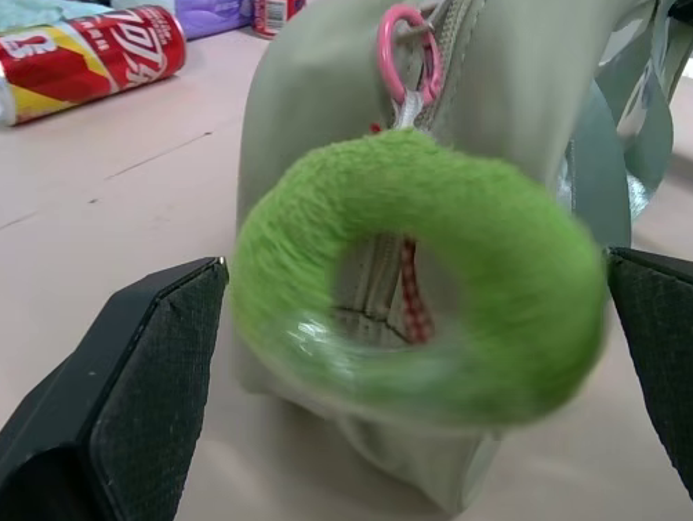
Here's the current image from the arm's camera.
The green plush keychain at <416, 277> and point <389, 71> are 4.7 centimeters apart.
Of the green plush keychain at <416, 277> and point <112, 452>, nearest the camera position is point <112, 452>.
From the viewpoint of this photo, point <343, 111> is 13.3 centimeters away.
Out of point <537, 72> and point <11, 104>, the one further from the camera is point <11, 104>.
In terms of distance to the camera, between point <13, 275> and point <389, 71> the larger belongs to point <13, 275>.
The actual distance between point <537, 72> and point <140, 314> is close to 9.6 centimeters.
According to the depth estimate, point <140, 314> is 7.5 centimeters from the camera.
